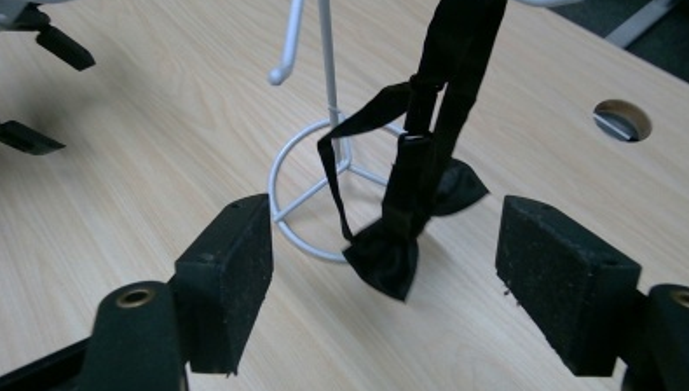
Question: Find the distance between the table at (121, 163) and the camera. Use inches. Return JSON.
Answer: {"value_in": 13.4}

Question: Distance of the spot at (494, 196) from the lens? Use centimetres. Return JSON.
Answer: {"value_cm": 30.5}

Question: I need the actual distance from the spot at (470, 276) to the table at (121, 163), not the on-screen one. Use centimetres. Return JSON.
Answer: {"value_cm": 31.0}

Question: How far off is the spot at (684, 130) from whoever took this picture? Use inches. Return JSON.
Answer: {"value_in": 12.9}

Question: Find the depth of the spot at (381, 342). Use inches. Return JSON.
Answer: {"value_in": 10.1}

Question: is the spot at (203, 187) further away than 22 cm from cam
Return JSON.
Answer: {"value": true}

